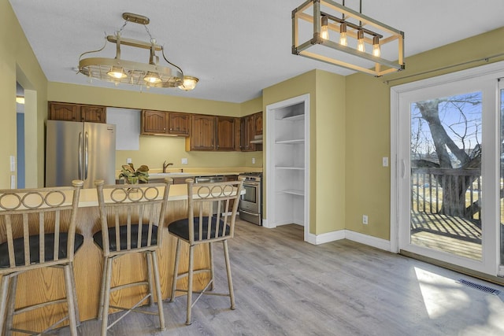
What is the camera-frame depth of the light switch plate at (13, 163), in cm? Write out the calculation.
Edges: (12, 155), (12, 171)
Actual size across the view ≈ 14.1 cm
Apparent size = 171 - 155 = 16 px
Focal length ≈ 290 px
Distance from the camera = focal length · actual size / apparent size = 290 · 14.1 / 16 = 255.6 cm
